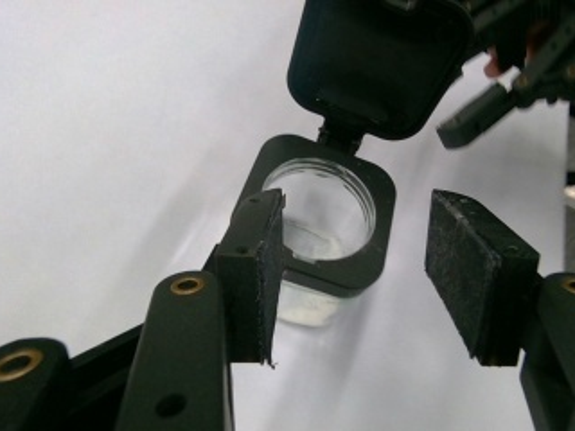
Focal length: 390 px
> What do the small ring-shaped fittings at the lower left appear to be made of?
They appear to be made of a brass-coloured metal.
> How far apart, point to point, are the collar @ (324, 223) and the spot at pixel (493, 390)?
15.7 centimetres
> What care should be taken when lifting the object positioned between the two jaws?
Grip it gently and keep it upright.
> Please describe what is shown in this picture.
A clear container with an open black hinged lid stands on a white surface between the black jaws of a gripper, with part of another black mechanism visible at the upper right.
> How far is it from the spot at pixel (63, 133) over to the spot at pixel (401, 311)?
25.9 centimetres
